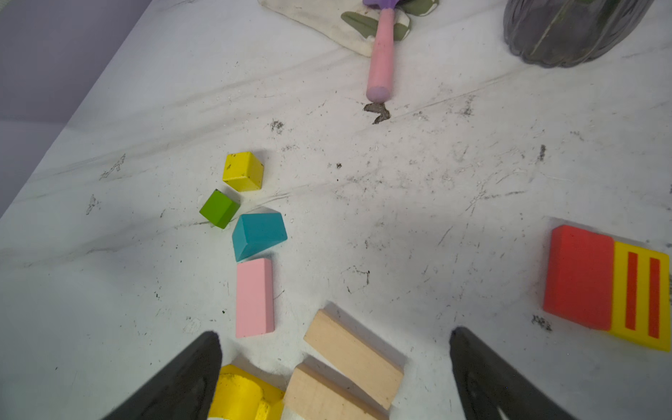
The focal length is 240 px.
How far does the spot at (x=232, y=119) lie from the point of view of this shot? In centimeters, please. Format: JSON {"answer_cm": 31.5}
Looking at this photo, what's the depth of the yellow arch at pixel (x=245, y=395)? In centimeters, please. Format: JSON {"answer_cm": 19.5}
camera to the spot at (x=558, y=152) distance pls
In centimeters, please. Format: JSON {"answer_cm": 21.1}
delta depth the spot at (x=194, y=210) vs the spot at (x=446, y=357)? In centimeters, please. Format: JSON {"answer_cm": 9.7}
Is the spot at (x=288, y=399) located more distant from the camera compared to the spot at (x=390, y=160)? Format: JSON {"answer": false}
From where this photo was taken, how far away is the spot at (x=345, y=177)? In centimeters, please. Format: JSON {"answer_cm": 25.0}
